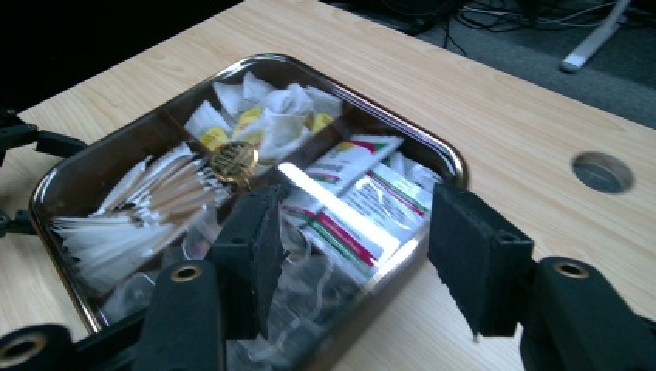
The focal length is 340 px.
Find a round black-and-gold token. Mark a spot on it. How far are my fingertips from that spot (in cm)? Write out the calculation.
Where the fingertips would meet: pixel (353, 211), depth: about 11.2 cm
Round black-and-gold token: pixel (232, 158), depth: about 23.4 cm
Forward = object depth - fingertip depth = 23.4 - 11.2 = 12.2 cm
Right of the fingertips: about -7.4 cm
Down from the fingertips: about -2.8 cm
Total distance = sqrt(forward^2 + right^2 + down^2) = sqrt(12.2^2 + (-7.4)^2 + (-2.8)^2) = 14.5 cm
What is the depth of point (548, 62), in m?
1.458
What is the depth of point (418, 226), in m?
0.228
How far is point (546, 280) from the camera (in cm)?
6.3
